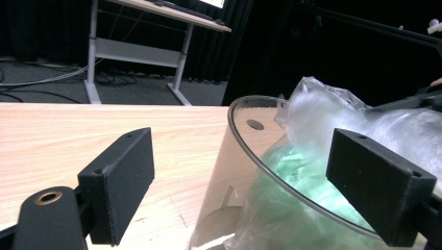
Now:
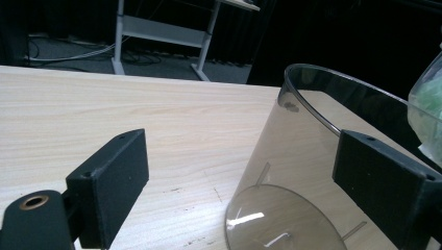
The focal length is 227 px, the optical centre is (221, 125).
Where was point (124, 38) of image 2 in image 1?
[97, 60]
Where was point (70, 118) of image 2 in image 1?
[31, 153]
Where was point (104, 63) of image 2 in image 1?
[77, 85]
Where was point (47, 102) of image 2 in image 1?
[5, 138]
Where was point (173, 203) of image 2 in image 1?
[137, 234]
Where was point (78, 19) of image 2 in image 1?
[48, 42]
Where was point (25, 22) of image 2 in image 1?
out of view
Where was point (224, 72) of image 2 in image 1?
[201, 90]
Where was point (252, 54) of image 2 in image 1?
[228, 72]
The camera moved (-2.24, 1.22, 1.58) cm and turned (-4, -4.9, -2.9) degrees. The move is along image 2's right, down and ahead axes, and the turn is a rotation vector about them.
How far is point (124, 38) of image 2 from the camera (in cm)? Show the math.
Match in image 1: (97, 60)
Lens distortion: small
With the camera's turn undone = (97, 60) rotated by (4, 4.9, 2.9) degrees = (122, 40)
Shift in x = 122 - 124 = -2 px, too small to triangulate
Estimated depth: about 211.2 cm
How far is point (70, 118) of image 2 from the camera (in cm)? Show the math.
Match in image 1: (31, 153)
Lens distortion: small
With the camera's turn undone = (31, 153) rotated by (4, 4.9, 2.9) degrees = (62, 127)
Shift in y = 127 - 118 = 9 px, too small to triangulate
Estimated depth: about 27.8 cm
